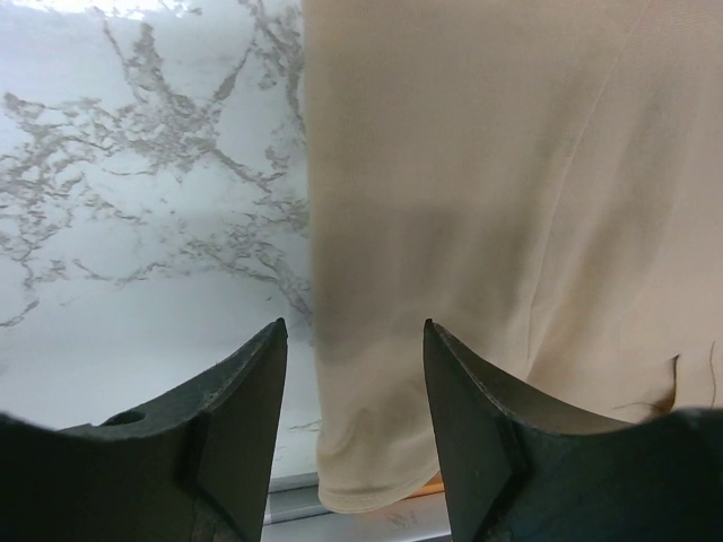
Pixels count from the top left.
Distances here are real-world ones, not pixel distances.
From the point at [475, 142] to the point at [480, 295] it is 2 in.
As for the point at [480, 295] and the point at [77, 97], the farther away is the point at [480, 295].
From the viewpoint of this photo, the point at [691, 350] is 9 in away.
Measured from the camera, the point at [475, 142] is 5 in away.
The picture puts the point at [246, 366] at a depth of 4 in.
